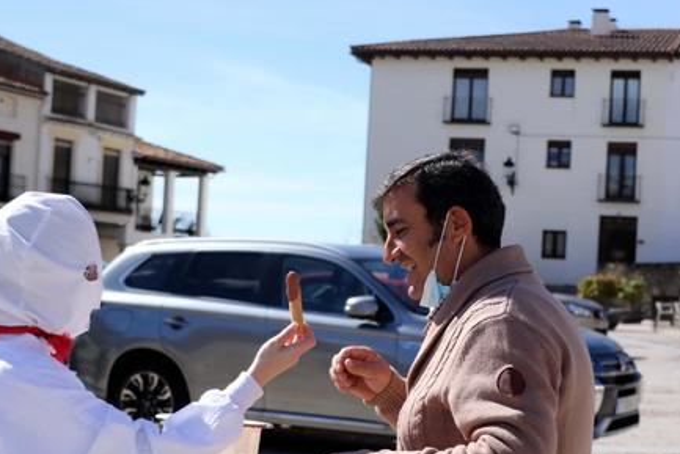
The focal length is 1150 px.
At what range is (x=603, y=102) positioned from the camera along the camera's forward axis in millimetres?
47194

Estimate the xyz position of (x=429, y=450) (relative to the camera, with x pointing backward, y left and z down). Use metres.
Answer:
(-2.17, -0.17, 0.42)

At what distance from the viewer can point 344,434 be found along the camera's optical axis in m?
10.7

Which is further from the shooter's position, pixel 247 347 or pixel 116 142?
pixel 116 142

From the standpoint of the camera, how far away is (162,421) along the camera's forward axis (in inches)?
98.5

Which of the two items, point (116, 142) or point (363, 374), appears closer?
point (363, 374)

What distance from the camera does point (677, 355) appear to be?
22323 millimetres

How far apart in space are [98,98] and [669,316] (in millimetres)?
29530

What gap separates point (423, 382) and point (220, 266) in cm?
748

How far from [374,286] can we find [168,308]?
69.1 inches

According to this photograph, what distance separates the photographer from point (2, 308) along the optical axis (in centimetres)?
242

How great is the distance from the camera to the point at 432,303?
2.59 metres

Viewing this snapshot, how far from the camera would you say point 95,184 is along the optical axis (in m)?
52.8

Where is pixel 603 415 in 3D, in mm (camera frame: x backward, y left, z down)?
(-8763, -2026, 1447)

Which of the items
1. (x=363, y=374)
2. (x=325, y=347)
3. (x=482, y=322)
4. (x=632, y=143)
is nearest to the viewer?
(x=482, y=322)

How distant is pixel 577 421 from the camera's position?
2262 millimetres

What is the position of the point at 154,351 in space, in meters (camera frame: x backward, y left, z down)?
(-9.51, 1.52, 1.02)

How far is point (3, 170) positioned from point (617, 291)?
2722 centimetres

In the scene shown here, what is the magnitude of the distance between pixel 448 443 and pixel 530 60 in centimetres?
4657

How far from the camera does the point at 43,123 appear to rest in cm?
5021

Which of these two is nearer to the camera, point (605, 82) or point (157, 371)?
point (157, 371)

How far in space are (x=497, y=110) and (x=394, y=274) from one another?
3920cm

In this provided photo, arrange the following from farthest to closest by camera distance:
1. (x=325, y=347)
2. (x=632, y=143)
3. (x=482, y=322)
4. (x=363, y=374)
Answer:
(x=632, y=143) > (x=325, y=347) > (x=363, y=374) > (x=482, y=322)
